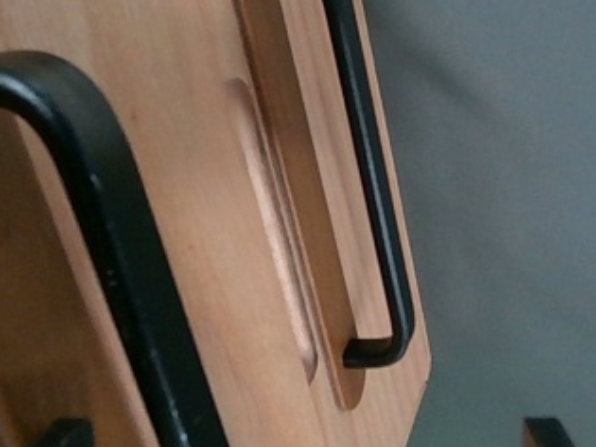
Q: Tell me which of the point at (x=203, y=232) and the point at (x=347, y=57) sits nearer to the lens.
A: the point at (x=203, y=232)
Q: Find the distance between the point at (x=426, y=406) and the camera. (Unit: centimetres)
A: approx. 47.6 centimetres
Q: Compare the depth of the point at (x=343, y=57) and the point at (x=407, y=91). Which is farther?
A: the point at (x=407, y=91)
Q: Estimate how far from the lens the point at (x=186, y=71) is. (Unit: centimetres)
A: approx. 21.2 centimetres
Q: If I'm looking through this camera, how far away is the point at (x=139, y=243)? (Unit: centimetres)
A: approx. 12.9 centimetres
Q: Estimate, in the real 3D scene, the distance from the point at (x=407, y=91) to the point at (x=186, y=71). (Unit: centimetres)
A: approx. 20.0 centimetres
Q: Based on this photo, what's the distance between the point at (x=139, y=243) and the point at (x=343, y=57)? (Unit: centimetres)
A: approx. 14.6 centimetres
